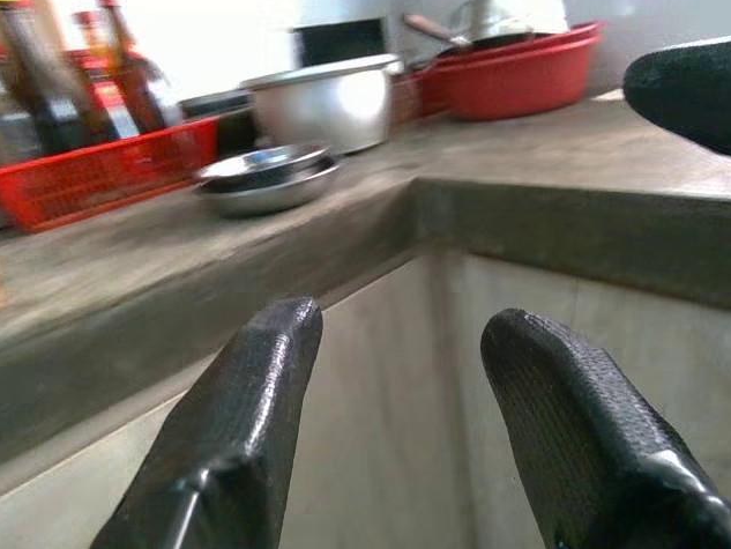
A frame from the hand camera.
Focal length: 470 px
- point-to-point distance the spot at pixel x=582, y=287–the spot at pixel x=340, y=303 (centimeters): 22.8
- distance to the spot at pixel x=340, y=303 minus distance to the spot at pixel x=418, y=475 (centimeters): -16.0
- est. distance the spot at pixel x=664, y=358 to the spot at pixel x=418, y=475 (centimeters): 35.6
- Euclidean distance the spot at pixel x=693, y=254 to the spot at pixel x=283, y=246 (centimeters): 31.6
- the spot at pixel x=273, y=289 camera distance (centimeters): 41.4
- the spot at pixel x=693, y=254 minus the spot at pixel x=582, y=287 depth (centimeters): -9.7
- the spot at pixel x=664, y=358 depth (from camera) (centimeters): 39.8
